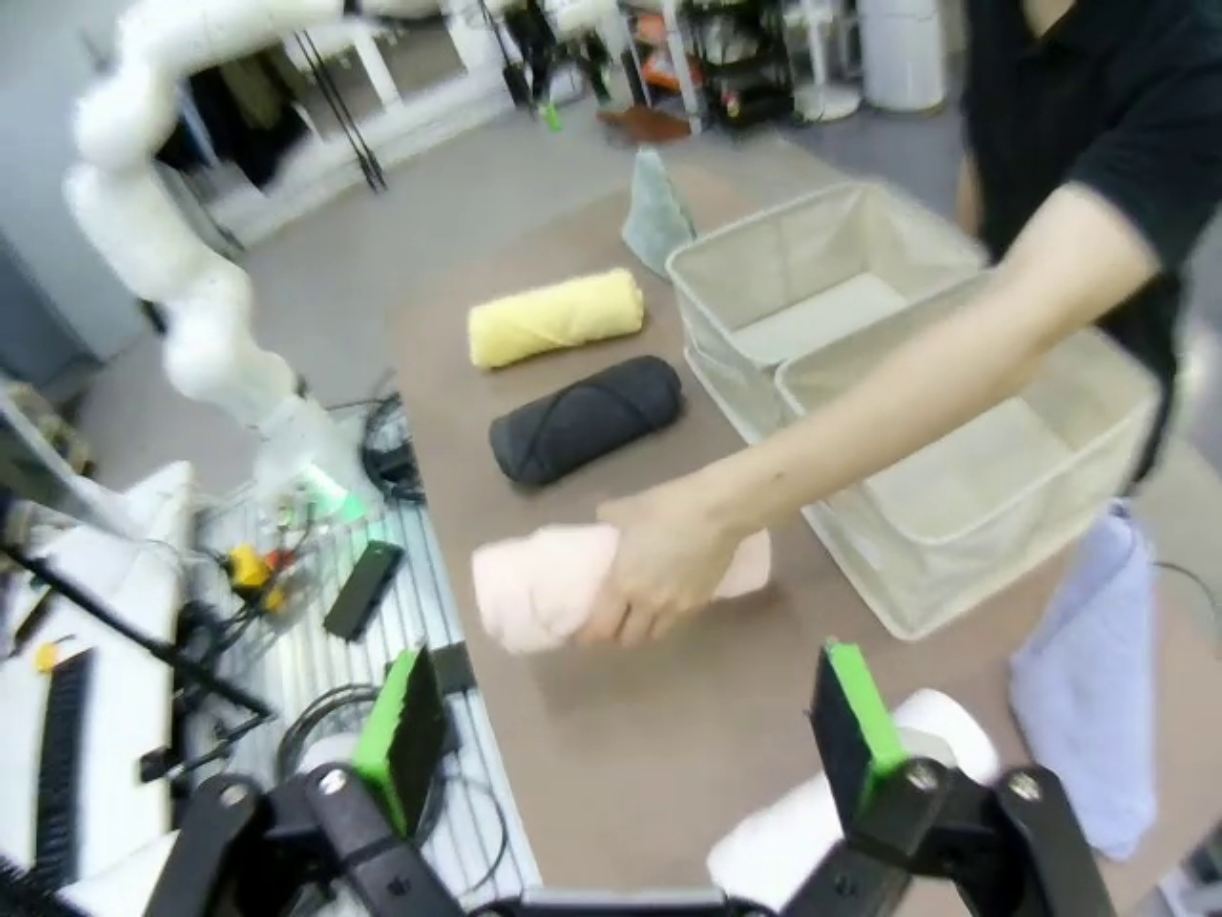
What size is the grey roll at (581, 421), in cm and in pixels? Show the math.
Real span ≈ 20.7 cm
Edges: (499, 461), (676, 376)
Span in pixels = √((676 − 499)² + (461 − 376)²) = 196 px
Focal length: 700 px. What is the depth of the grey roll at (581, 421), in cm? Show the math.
Distance from the camera = focal length × real span / span in pixels = 700 × 20.7 / 196 = 73.9 cm
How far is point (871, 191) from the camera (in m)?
0.729
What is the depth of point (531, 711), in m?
0.595
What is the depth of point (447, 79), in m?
3.645
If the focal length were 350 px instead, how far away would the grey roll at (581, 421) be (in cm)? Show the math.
Distance from the camera = focal length × real span / span in pixels = 350 × 20.7 / 196 = 37.0 cm
